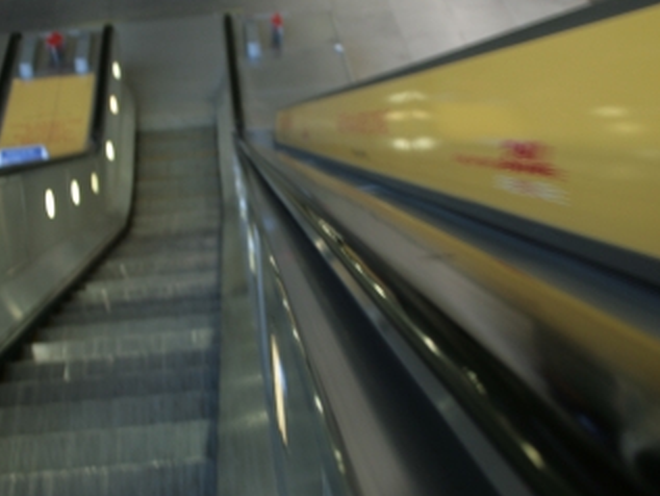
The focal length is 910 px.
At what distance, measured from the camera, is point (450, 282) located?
109cm

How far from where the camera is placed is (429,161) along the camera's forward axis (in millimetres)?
3004

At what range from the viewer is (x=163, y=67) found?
31.4 ft

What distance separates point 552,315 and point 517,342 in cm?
9

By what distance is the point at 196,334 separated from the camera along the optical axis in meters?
4.01

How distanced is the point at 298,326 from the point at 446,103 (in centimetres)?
169

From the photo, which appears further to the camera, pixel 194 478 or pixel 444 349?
pixel 194 478

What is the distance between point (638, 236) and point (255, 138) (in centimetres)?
568

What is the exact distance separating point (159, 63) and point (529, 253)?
324 inches

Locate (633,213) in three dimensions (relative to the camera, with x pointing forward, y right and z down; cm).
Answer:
(170, 55, -6)

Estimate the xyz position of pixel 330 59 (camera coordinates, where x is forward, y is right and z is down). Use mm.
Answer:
(8808, -6, -1813)

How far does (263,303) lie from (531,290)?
4.69 feet

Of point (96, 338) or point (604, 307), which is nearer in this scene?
point (604, 307)

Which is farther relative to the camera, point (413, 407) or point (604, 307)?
point (604, 307)

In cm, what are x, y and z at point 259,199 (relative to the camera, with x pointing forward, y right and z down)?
(310, -24, -17)

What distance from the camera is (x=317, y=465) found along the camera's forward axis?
3.50ft

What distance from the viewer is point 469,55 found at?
2550 millimetres

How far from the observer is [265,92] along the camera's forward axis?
8463mm

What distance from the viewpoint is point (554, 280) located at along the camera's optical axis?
1.63 meters

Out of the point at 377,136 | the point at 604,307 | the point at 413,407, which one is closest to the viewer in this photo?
the point at 413,407

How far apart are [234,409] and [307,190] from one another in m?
0.64

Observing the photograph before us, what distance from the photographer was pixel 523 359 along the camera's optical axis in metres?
0.78

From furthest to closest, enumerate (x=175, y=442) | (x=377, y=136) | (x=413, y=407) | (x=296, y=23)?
(x=296, y=23)
(x=377, y=136)
(x=175, y=442)
(x=413, y=407)
